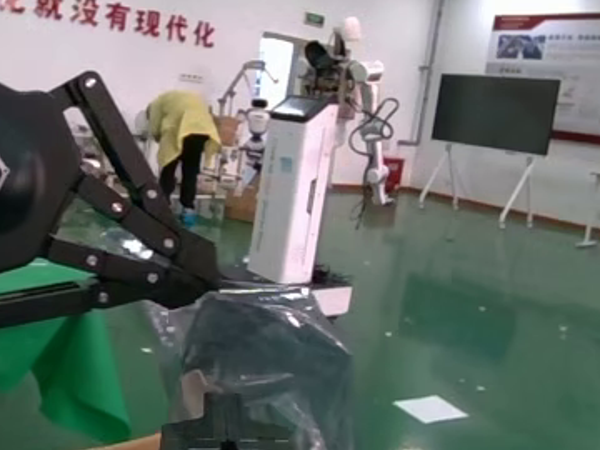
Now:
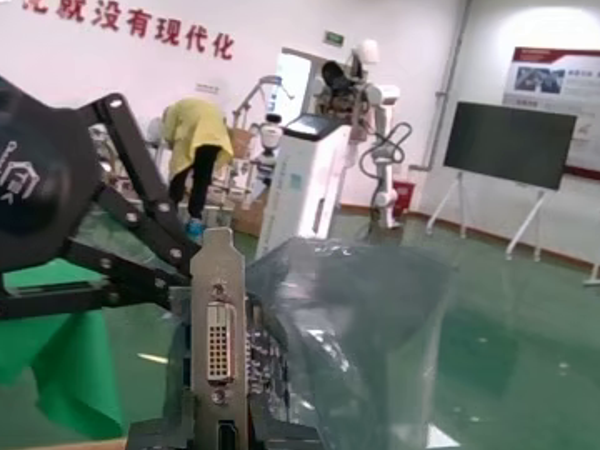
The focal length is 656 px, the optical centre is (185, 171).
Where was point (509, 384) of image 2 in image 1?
[511, 351]
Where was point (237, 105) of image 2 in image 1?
[222, 93]
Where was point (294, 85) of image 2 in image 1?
[277, 69]
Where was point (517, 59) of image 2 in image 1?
[497, 27]
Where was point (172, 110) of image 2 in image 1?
[157, 103]
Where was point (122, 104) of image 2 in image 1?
[97, 82]
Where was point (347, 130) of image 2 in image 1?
[334, 109]
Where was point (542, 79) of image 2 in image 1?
[523, 45]
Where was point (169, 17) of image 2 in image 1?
[147, 9]
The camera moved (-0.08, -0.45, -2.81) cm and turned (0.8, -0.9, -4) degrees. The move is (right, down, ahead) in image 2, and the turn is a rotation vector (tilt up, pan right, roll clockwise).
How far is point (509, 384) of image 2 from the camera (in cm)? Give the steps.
Same point in image 1: (511, 351)
Lens distortion: small
Corrected for the turn = (511, 351) rotated by (-0.8, 0.9, 4) degrees = (511, 385)
Disparity in x = 511 − 509 = 2 px, too small to triangulate
Depth ≈ 357.1 cm
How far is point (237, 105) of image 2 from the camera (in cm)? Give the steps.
Same point in image 1: (222, 93)
Lens distortion: small
Corrected for the turn = (222, 93) rotated by (-0.8, 0.9, 4) degrees = (237, 105)
Disparity in x = 237 − 237 = 0 px, too small to triangulate
Depth ≈ 762.6 cm
